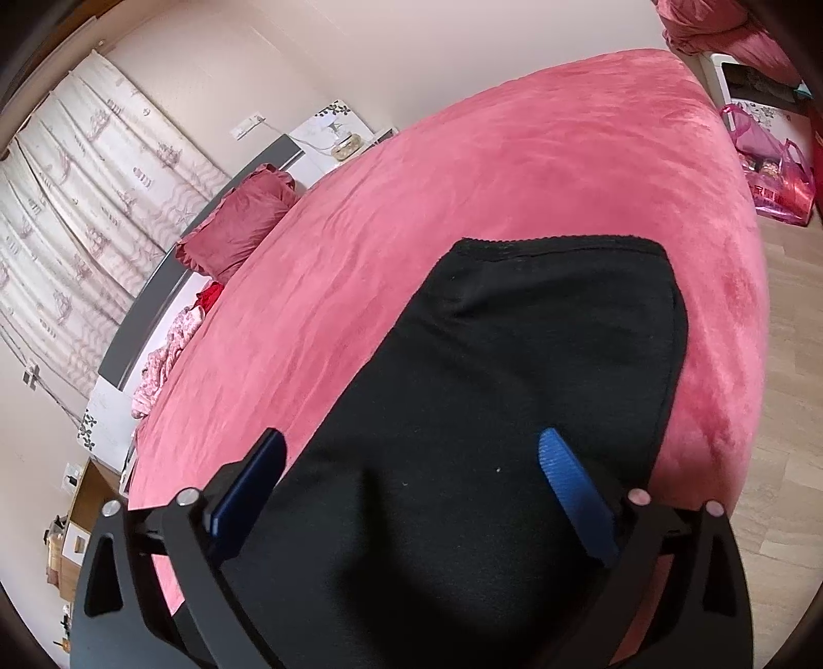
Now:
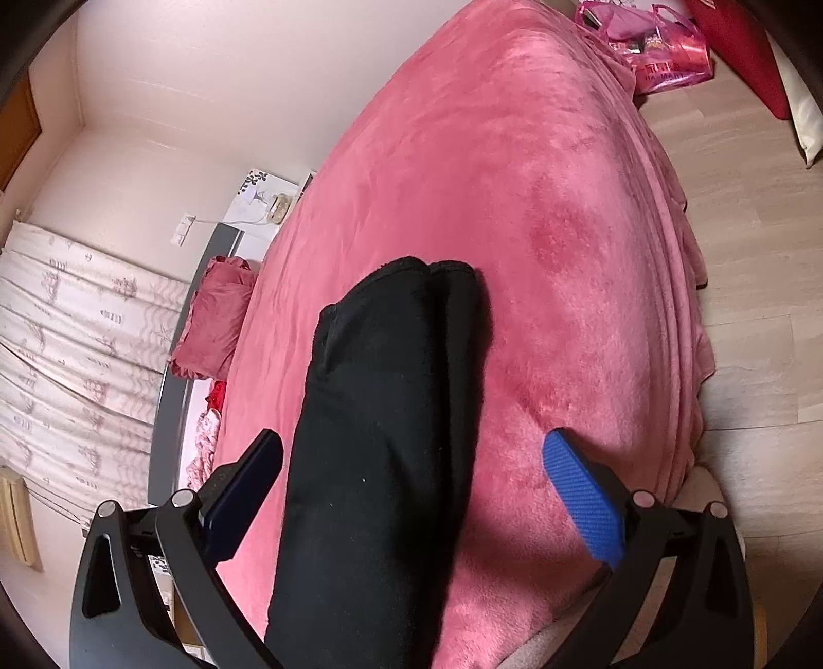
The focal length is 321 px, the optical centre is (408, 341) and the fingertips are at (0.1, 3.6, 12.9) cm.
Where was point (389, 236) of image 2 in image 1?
[529, 207]
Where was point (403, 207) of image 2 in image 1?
[552, 188]
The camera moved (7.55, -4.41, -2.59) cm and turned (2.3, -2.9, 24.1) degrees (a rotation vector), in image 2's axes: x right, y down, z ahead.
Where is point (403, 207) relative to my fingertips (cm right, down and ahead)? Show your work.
Same point in image 1: (552, 188)
Lens distortion: too large to triangulate
Depth ≈ 25.6 cm
Right of the camera ≈ -0.4 cm
Down from the camera ≈ -11.4 cm
Offset = (right, down, depth) − fingertips = (-0.4, -11.4, 25.6) − (0.1, 3.6, 12.9) = (-0.5, -15.0, 12.7) cm
Between the fingers? no
